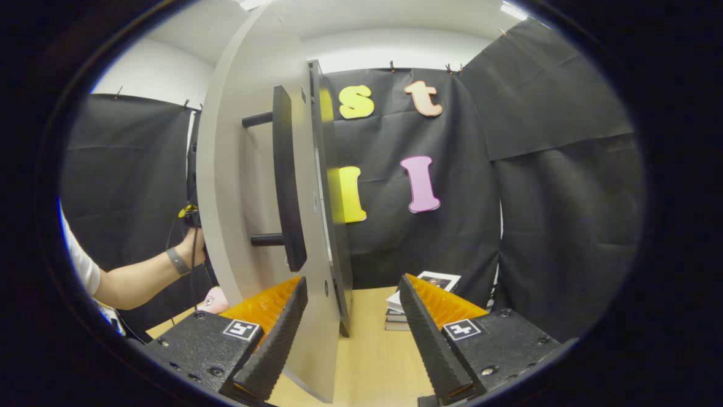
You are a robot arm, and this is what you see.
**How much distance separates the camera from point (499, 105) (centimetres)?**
67.3 cm, roughly.

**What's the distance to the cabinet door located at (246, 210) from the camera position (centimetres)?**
Its depth is about 13.0 cm.

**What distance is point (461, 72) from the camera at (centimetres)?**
About 83.3 cm.

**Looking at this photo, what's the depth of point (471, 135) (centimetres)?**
The depth is 88.3 cm.

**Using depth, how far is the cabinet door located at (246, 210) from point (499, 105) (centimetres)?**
Around 108.9 cm, point to point.

